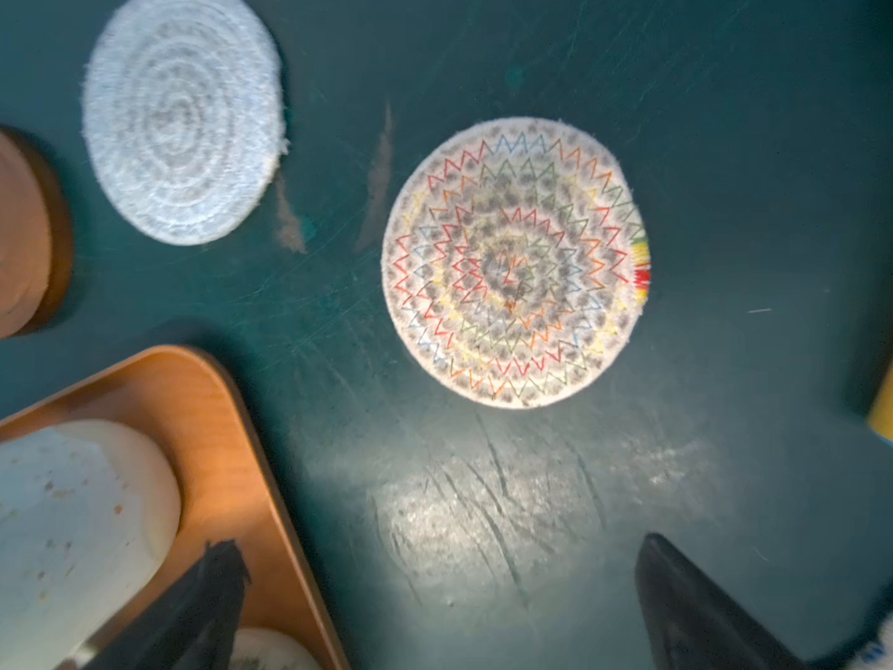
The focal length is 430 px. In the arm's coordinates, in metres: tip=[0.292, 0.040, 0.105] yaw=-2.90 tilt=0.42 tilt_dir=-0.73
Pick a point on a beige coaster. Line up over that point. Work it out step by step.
Beige coaster: pixel (513, 262)
Spot straight below the gripper: (478, 414)
Error right in the image: about 0.014 m
Error up in the image: about 0.062 m
Image right, in the arm's axes = (cos(yaw), sin(yaw)) = (cos(-2.90), sin(-2.90)) = (-0.971, -0.239)
Image up, in the arm's axes = (-sin(yaw), cos(yaw)) = (0.239, -0.971)
Move = error right * image right + error up * image up = 0.014 * (-0.971, -0.239) + 0.062 * (0.239, -0.971) = (0.001, -0.064) m
Target = tip + move = (0.292, 0.040) + (0.001, -0.064) = (0.293, -0.024) m
Length of the move = sqrt(0.001^2 + (-0.064)^2) = 0.064 m
Lined up before moving (within 0.02 m)? 0.064 >= 0.02, so no
